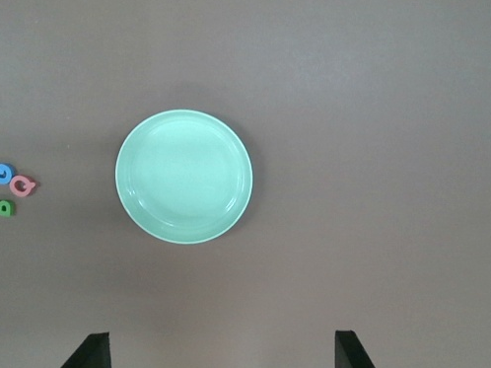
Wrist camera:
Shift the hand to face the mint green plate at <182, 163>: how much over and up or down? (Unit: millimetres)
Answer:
82 mm left; 67 mm up
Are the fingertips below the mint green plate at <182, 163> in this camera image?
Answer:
yes
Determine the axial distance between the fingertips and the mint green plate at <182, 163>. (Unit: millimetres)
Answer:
roughly 415 mm
